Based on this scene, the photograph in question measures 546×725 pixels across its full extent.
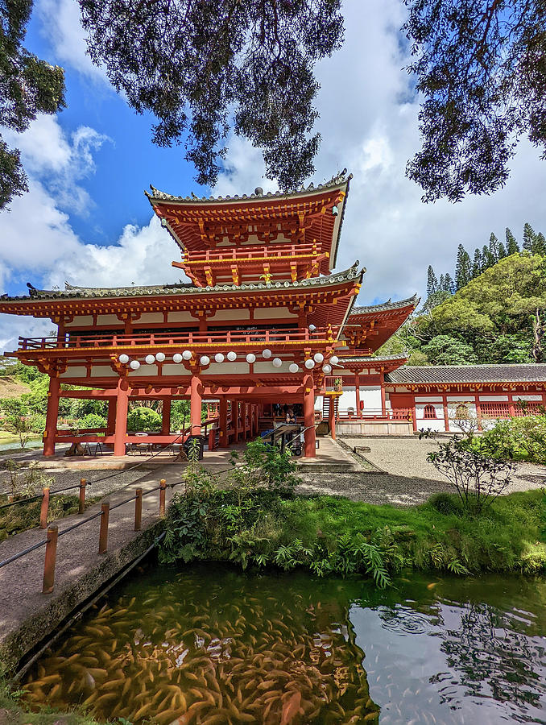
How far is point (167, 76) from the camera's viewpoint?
5.93 metres

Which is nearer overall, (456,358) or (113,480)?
(113,480)

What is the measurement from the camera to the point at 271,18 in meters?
5.49

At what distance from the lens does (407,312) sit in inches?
788

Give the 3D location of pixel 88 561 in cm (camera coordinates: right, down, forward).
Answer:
(-262, 282, 475)

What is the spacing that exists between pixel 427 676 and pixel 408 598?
1.45 metres

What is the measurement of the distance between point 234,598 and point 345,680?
1925 mm

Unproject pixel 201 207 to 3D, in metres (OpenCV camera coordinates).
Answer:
(-3.04, -6.61, 14.22)

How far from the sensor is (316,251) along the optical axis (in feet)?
46.6

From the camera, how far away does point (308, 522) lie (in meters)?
6.17

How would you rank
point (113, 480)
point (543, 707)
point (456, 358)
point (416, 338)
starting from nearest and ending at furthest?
point (543, 707)
point (113, 480)
point (456, 358)
point (416, 338)

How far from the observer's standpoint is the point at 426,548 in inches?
223

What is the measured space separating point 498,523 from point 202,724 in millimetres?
5957

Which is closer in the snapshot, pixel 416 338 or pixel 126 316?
pixel 126 316

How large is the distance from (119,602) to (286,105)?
345 inches

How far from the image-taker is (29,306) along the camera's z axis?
12641 millimetres

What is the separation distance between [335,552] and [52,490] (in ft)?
23.7

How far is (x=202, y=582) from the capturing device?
5.28 m

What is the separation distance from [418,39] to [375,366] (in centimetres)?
2135

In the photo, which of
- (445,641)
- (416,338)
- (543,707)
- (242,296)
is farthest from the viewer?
(416,338)

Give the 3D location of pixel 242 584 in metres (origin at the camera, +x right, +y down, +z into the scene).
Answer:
(-0.47, 3.47, 5.21)

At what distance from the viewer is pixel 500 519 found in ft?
21.4

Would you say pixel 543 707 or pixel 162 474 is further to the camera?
pixel 162 474
